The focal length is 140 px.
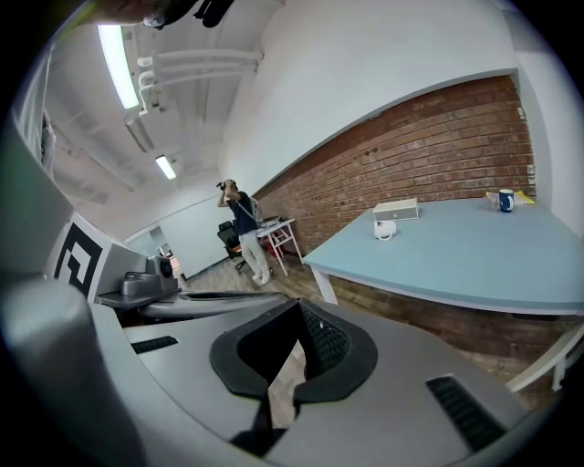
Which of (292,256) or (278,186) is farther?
(292,256)

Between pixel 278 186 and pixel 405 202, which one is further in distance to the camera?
pixel 278 186

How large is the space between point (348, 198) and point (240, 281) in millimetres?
2287

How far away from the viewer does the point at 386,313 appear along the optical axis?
887 millimetres

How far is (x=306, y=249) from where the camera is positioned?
2.171 metres

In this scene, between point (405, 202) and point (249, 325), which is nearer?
point (249, 325)

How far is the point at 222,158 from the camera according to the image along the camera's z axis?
3255mm

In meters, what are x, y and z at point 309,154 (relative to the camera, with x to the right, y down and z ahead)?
(0.125, -0.805, 1.308)

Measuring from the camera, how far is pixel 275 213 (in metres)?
2.463

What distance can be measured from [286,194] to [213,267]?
3474 mm

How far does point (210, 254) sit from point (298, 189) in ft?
12.321

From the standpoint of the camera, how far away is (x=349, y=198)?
1205 mm

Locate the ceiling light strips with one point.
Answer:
(117, 56)

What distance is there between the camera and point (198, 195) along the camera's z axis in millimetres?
3707

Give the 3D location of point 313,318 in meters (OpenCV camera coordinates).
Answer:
(0.011, 0.058, 0.084)

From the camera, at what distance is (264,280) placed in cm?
203.0

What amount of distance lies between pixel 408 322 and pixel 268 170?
219.7 centimetres

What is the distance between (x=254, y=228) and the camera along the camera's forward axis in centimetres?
191.4
